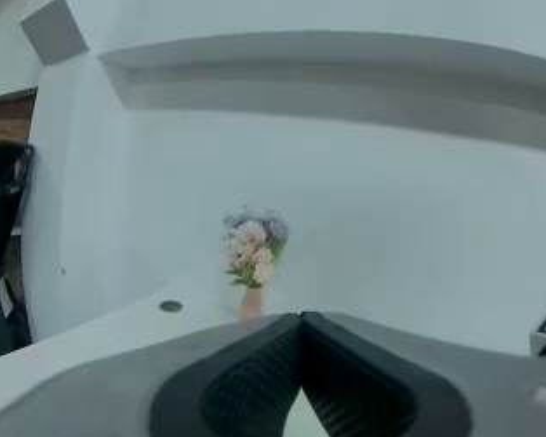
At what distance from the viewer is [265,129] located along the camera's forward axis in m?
0.700

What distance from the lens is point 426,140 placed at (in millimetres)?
550

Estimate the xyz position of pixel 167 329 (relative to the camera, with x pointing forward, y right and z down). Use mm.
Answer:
(639, -269, 285)

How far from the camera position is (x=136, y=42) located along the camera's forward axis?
655 mm

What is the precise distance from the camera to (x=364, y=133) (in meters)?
0.604

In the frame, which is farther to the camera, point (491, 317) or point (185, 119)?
point (185, 119)

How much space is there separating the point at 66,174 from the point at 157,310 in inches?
21.41

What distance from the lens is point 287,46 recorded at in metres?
0.560

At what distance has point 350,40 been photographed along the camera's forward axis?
0.478m

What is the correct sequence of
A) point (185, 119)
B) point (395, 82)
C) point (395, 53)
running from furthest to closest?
point (185, 119)
point (395, 82)
point (395, 53)

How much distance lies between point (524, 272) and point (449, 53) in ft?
1.836

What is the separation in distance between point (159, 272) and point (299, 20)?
0.868 m

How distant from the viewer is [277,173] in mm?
696

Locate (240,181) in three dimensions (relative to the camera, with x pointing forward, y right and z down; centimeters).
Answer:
(74.0, -9.2, -10.3)

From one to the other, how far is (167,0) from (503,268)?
1179 mm

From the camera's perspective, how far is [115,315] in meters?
0.645

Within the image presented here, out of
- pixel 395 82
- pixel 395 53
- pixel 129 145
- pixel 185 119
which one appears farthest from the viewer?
pixel 129 145

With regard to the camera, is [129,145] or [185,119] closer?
[185,119]

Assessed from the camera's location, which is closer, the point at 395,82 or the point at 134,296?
the point at 395,82

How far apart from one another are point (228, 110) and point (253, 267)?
1.548 feet

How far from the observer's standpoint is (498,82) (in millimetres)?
459

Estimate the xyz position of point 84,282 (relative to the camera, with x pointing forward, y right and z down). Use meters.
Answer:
(0.900, -0.718, 0.255)

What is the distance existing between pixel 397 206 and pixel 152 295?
2.485 feet
